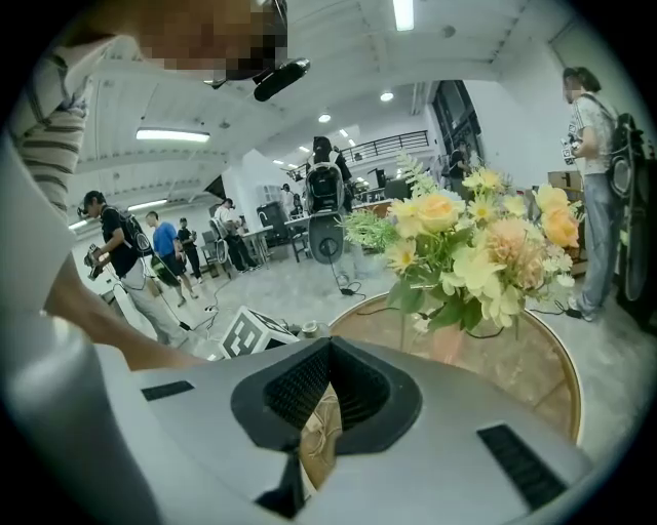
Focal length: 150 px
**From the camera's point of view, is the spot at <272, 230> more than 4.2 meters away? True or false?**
False

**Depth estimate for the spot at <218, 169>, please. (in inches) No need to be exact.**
About 124 inches

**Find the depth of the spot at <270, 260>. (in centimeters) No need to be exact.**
About 350 centimeters

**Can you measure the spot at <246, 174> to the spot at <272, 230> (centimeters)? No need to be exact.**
About 165 centimeters

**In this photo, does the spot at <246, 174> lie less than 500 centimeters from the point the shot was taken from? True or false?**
True

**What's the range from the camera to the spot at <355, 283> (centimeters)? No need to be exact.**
About 159 centimeters

